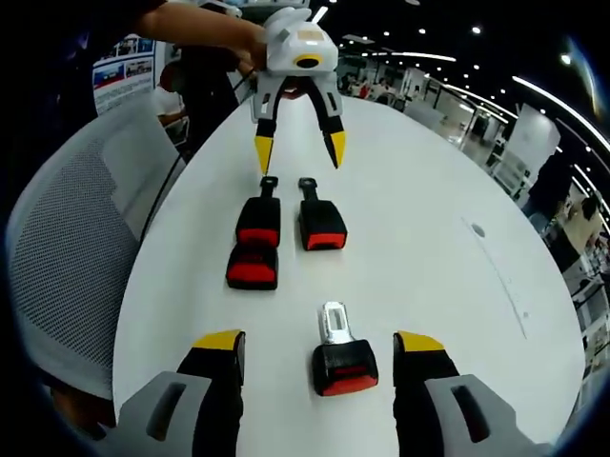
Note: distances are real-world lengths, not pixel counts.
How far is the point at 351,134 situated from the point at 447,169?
0.345 metres

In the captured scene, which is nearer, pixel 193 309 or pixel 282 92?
pixel 193 309

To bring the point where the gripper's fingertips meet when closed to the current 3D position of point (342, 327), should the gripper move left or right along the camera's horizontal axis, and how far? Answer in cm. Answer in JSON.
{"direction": "right", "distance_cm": 2.5}

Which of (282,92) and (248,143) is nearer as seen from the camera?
(282,92)

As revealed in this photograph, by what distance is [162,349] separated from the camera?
134 millimetres

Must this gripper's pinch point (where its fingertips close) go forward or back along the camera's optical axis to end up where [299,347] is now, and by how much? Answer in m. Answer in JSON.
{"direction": "forward", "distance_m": 0.039}

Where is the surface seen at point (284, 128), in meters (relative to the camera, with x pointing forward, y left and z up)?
(0.540, 0.079, 0.325)

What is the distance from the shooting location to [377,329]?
183mm

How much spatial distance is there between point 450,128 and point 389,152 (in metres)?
5.402

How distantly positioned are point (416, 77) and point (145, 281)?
254.21 inches

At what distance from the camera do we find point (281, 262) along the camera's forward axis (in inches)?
8.91

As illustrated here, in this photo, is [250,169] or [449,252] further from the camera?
[250,169]

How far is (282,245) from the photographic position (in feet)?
0.797

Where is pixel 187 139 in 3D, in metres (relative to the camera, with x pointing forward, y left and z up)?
(1.233, 0.965, 0.759)

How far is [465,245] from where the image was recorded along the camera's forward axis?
0.960 feet

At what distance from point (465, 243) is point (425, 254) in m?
0.125

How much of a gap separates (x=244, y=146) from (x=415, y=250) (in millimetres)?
417

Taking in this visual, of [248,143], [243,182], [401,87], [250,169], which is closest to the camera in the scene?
[243,182]

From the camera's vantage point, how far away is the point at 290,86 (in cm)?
21.9

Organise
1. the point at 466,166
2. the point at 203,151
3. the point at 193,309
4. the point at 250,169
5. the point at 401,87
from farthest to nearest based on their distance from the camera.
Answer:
the point at 401,87, the point at 466,166, the point at 203,151, the point at 250,169, the point at 193,309

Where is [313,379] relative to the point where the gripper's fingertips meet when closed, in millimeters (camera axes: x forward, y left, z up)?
(20, 2, -63)

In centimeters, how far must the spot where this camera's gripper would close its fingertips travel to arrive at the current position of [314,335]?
5.9

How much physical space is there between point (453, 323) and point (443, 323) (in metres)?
0.018

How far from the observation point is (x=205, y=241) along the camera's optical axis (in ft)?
0.755

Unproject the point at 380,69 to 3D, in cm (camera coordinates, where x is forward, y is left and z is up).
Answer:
(403.2, -199.5, 478.9)

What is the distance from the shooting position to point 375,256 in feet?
0.816

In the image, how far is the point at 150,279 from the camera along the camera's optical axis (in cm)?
18.0
